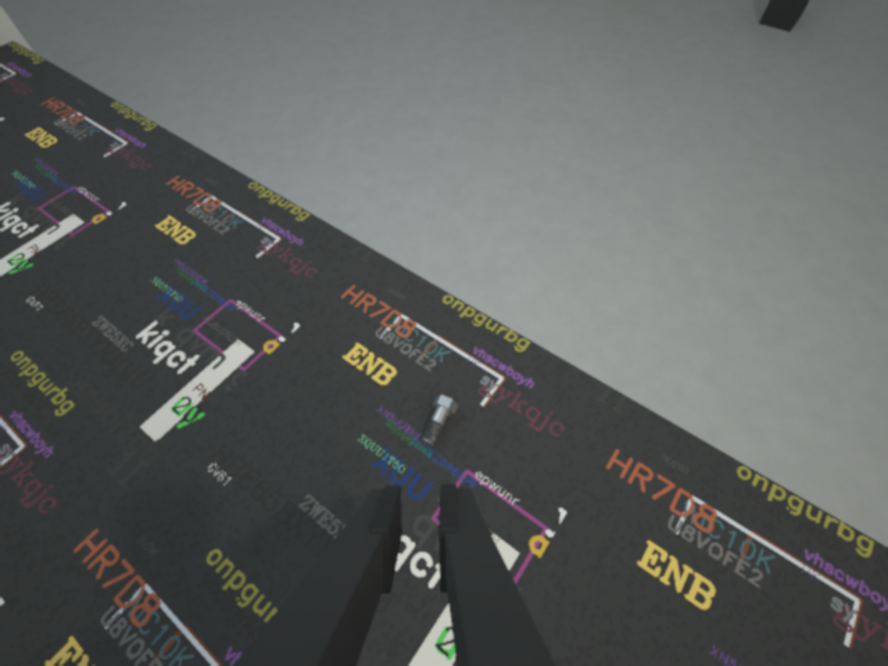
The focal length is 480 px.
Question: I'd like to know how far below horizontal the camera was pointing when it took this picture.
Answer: 58°

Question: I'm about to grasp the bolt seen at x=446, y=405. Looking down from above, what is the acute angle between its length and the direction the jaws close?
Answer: 65°

